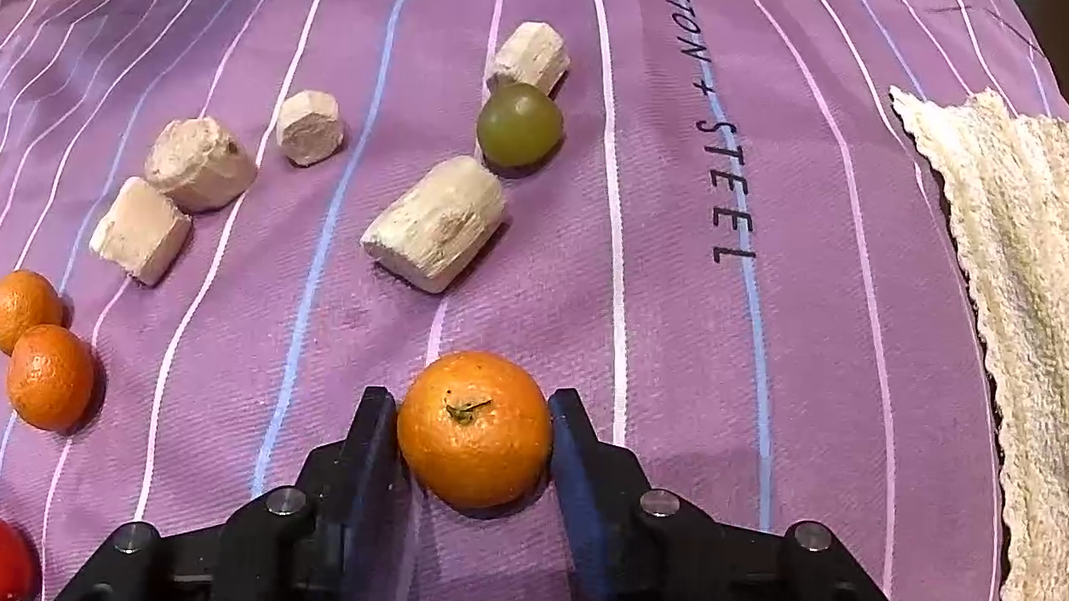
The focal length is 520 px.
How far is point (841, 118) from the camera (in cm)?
15.3
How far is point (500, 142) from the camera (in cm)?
15.6
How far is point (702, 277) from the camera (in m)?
0.136
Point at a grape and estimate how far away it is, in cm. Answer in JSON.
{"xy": [520, 123], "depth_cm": 15.3}
